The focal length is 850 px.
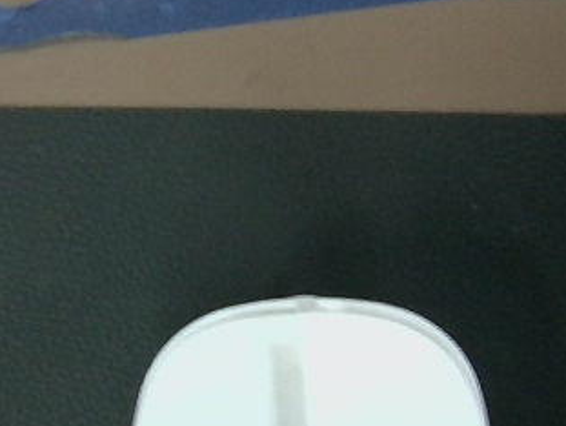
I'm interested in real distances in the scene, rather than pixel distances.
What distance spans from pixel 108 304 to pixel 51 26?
55 millimetres

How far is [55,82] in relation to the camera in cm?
16.6

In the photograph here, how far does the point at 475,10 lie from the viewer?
6.62 inches

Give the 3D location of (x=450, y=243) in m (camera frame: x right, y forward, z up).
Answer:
(0.032, 0.165, -0.006)

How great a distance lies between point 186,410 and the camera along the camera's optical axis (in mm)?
127

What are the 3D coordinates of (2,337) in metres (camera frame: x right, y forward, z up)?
(-0.055, 0.163, -0.025)

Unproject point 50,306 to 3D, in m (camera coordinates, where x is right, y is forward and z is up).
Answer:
(-0.046, 0.164, -0.018)

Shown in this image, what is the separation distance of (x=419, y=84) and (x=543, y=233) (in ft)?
0.12

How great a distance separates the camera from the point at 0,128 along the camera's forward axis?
0.17 m

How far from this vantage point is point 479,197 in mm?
166

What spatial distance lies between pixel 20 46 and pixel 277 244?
0.208 ft

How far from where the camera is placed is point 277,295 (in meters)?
0.17

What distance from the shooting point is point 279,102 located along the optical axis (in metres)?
0.17

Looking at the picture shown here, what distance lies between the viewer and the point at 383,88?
0.17 m

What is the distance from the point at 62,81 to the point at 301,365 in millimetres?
77

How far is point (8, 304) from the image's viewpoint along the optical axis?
0.537 ft

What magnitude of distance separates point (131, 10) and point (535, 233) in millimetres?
89
